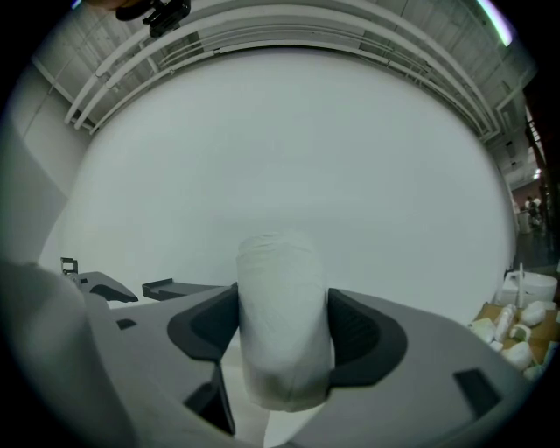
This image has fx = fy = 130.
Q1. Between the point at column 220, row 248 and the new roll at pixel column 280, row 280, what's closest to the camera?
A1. the new roll at pixel column 280, row 280

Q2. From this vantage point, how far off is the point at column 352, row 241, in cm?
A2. 25.1 centimetres

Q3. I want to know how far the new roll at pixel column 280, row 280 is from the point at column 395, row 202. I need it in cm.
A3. 34.6 centimetres

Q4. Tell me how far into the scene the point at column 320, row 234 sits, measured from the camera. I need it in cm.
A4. 25.6 centimetres

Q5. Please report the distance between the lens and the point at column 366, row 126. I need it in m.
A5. 0.317 metres

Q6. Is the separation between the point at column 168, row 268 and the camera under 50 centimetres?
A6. yes

